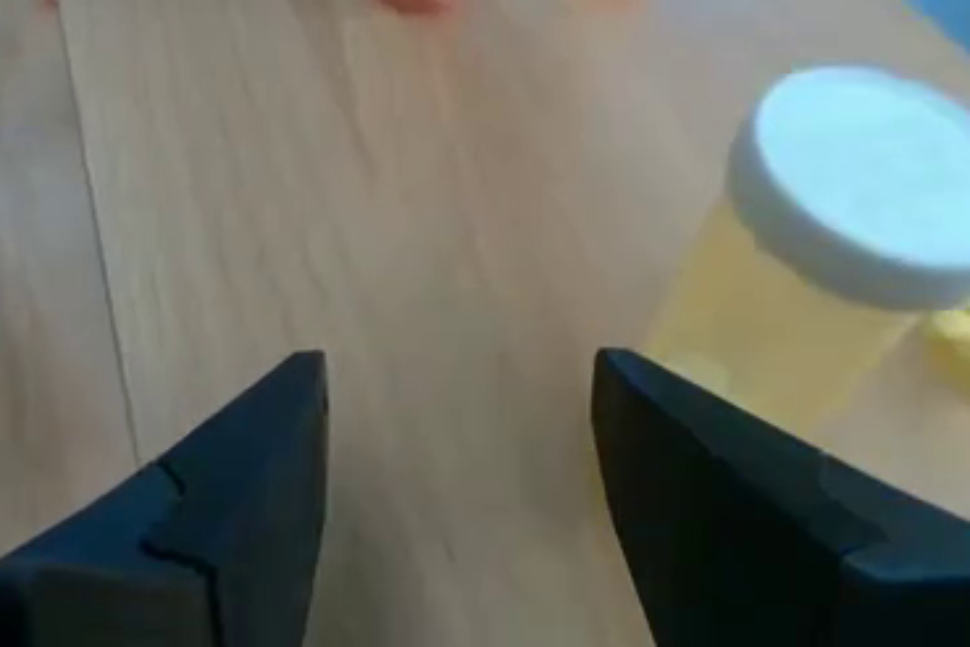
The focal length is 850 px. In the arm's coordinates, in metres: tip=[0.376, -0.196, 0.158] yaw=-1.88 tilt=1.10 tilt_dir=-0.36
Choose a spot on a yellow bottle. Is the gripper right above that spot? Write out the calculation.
Yellow bottle: pixel (863, 264)
Going straight down, the gripper lands at: (453, 454)
Gap right in the picture ≈ 0.027 m
Gap up in the picture ≈ -0.011 m (as if seen from straight overhead; perspective puts the point's pixel above the landing spot)
Picture right, in the arm's axes = (cos(yaw), sin(yaw)) = (cos(-1.88), sin(-1.88)) = (-0.304, -0.953)
Picture up, in the arm's axes = (-sin(yaw), cos(yaw)) = (0.953, -0.304)
Move = gap right · picture right + gap up · picture up = 0.027 · (-0.304, -0.953) + (-0.011) · (0.953, -0.304) = (-0.019, -0.022) m
Goal = tip + move = (0.376, -0.196) + (-0.019, -0.022) = (0.357, -0.218) m
Distance to move = √((-0.019)² + (-0.022)²) = 0.029 m
Lined up (within 0.02 m)? 0.029 ≥ 0.02, so no
